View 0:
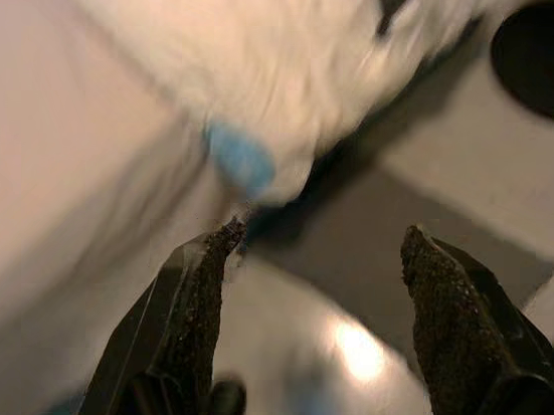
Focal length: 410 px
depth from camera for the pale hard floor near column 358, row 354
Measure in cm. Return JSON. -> {"value_cm": 67.5}
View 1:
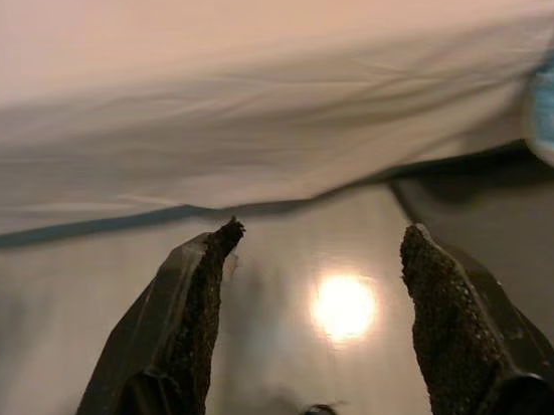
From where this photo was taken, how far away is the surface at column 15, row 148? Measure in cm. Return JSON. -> {"value_cm": 34.2}
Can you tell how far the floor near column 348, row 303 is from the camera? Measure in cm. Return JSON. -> {"value_cm": 66.2}
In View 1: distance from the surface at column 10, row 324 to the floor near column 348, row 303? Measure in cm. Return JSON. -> {"value_cm": 70.4}
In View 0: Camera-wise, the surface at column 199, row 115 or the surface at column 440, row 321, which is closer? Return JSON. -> {"value": "surface at column 440, row 321"}
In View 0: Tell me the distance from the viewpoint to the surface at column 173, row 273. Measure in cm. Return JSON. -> {"value_cm": 8.2}
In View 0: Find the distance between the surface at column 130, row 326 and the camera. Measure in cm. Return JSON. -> {"value_cm": 7.1}
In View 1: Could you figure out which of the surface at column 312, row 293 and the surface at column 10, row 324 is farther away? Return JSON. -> {"value": "surface at column 10, row 324"}
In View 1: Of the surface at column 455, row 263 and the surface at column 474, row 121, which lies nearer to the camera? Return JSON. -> {"value": "surface at column 455, row 263"}
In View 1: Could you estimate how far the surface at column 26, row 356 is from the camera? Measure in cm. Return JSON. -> {"value_cm": 84.0}
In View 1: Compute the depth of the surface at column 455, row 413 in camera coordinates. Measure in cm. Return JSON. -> {"value_cm": 7.6}
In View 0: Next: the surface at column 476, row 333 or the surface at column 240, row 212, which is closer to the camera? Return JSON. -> {"value": "surface at column 476, row 333"}
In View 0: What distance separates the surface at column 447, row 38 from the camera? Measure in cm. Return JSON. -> {"value_cm": 52.5}
